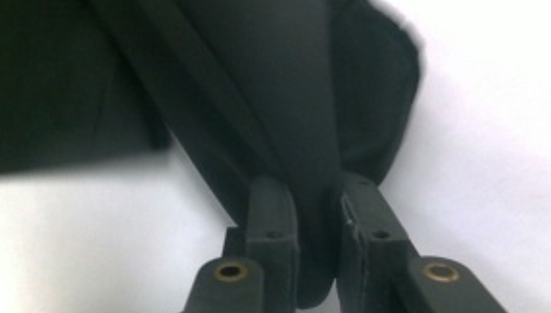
From the camera's point of view, is the point at [455, 41] or the point at [60, 225] farther away?
The point at [455, 41].
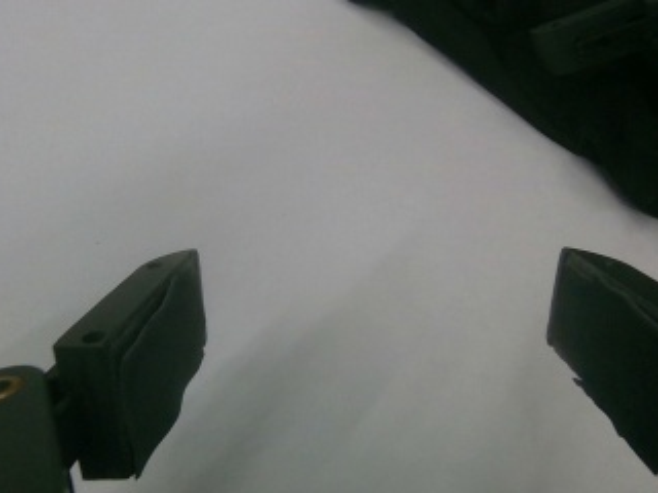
From the camera's point of view, is the point at [7, 276] or the point at [87, 105] farther away?
The point at [87, 105].
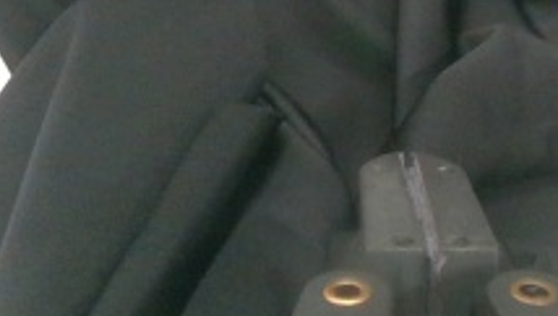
From the camera's point of view, is the point at [89, 299] or the point at [546, 14] farther away?
The point at [546, 14].
